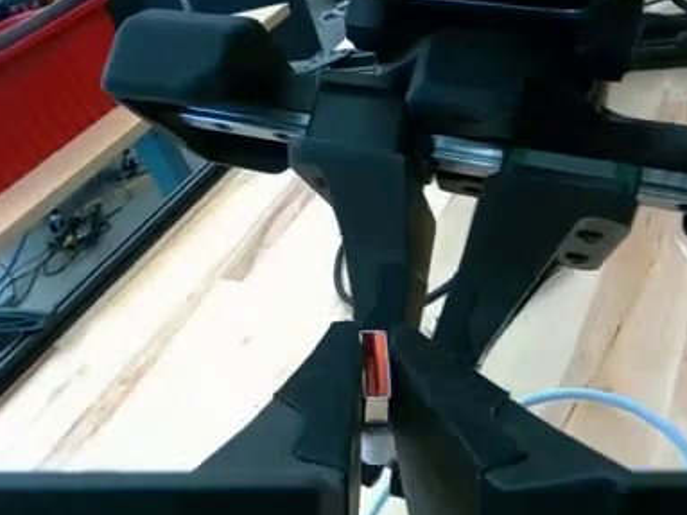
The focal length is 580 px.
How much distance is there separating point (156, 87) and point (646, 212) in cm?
37.2

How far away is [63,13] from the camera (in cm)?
107.7

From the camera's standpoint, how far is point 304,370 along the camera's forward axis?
3.31 inches

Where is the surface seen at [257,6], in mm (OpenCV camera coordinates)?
(-492, -1423, 3244)

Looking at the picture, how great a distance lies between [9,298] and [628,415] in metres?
2.62

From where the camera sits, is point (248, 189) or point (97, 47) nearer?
point (248, 189)

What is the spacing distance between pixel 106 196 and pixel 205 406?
9.076 ft

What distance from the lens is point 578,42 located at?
116 mm

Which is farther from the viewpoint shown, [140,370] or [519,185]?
[140,370]

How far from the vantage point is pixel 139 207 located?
268.5 cm

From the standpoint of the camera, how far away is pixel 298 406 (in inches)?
2.86

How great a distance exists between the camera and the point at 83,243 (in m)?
2.58

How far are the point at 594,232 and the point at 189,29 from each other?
0.345 ft

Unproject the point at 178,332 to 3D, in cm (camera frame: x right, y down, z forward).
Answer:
(-13.6, 6.2, 47.5)

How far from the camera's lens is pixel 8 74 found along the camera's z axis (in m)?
1.01

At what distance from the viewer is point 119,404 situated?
430 millimetres

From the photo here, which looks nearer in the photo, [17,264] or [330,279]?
[330,279]

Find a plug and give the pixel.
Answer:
(373, 366)
